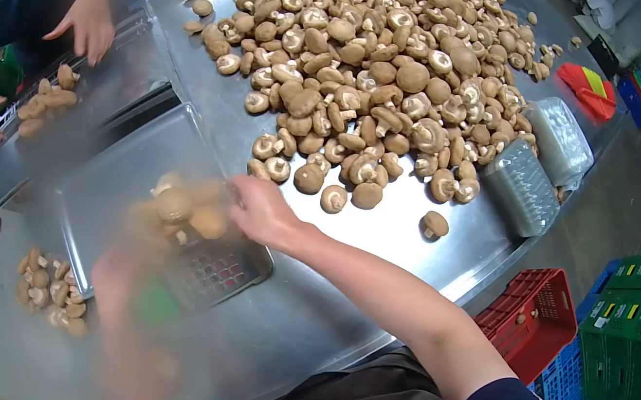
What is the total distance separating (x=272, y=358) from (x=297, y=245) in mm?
288

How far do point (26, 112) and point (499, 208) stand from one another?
3.286 ft

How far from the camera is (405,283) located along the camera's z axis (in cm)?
32.8

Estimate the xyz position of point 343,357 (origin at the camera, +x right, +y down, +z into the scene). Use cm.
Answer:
(5.3, 28.7, 50.2)

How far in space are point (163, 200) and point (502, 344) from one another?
1746mm

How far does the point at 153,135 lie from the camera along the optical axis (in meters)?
0.473

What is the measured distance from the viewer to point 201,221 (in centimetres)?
38.6

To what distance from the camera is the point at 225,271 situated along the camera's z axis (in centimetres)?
47.8

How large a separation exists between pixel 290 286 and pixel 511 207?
48.2 centimetres

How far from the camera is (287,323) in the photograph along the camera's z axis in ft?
1.652

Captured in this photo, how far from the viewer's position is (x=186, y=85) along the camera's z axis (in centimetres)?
60.9

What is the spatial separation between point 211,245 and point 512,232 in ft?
2.046

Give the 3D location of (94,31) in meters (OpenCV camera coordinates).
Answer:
(-0.353, -0.303, 0.336)

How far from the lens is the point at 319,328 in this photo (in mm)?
508

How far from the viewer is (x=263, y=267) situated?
0.500 meters

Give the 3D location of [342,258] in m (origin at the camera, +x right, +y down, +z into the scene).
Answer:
(0.027, 0.068, 0.345)

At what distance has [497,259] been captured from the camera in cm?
58.1

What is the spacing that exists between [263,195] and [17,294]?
0.666m
